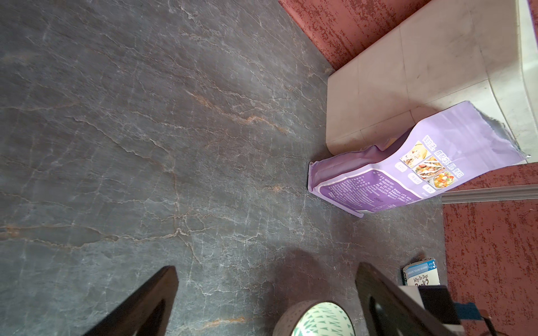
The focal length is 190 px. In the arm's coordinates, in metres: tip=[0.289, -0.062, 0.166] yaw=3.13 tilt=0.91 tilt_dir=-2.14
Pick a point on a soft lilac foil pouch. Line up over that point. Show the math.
Soft lilac foil pouch: pixel (456, 145)
Spot straight below the gripper: (191, 244)
Offset right in the image ≈ 0.260 m
Offset up in the image ≈ 0.108 m
Image right, in the arm's axes = (cos(yaw), sin(yaw)) = (cos(3.13), sin(3.13)) = (-1.000, 0.012)
Image up, in the arm's axes = (-sin(yaw), cos(yaw)) = (-0.012, -1.000)
Move = offset right × image right + offset up × image up = 0.260 × (-1.000, 0.012) + 0.108 × (-0.012, -1.000) = (-0.261, -0.105) m
Target = tip + move = (0.289, -0.062) + (-0.261, -0.105) = (0.028, -0.167) m
Distance to move = √((-0.261)² + (-0.105)²) = 0.281 m
Lined up to begin with (within 0.02 m)? 0.281 ≥ 0.02, so no
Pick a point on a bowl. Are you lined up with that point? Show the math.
Bowl: pixel (314, 317)
Spot straight below the gripper: (191, 244)
Offset right in the image ≈ 0.143 m
Offset up in the image ≈ -0.084 m
Image right, in the arm's axes = (cos(yaw), sin(yaw)) = (cos(3.13), sin(3.13)) = (-1.000, 0.012)
Image up, in the arm's axes = (-sin(yaw), cos(yaw)) = (-0.012, -1.000)
Move = offset right × image right + offset up × image up = 0.143 × (-1.000, 0.012) + (-0.084) × (-0.012, -1.000) = (-0.142, 0.086) m
Target = tip + move = (0.289, -0.062) + (-0.142, 0.086) = (0.147, 0.024) m
Distance to move = √((-0.142)² + 0.086²) = 0.166 m
Lined up (within 0.02 m)? 0.166 ≥ 0.02, so no
